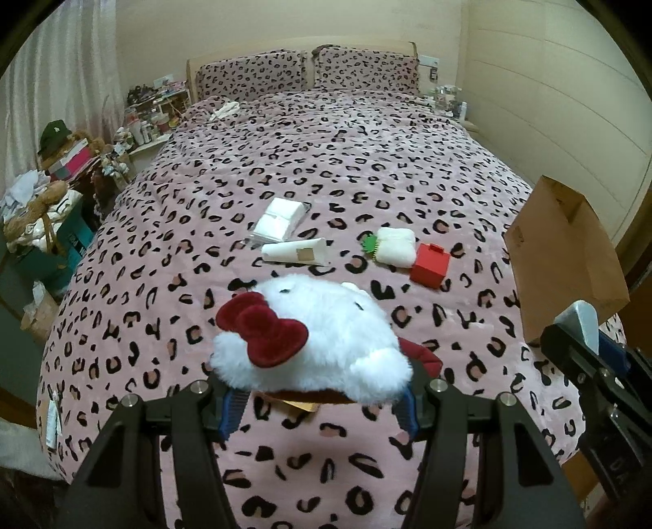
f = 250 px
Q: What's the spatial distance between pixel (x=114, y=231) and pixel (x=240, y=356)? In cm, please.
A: About 67.3 cm
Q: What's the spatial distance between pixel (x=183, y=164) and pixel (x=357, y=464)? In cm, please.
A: About 88.8 cm
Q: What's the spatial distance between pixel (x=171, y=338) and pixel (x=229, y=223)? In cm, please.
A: About 25.4 cm
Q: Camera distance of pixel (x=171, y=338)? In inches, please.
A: About 12.8 in
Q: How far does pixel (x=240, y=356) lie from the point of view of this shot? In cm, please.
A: About 7.3 cm
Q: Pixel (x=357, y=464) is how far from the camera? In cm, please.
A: About 21.8 cm
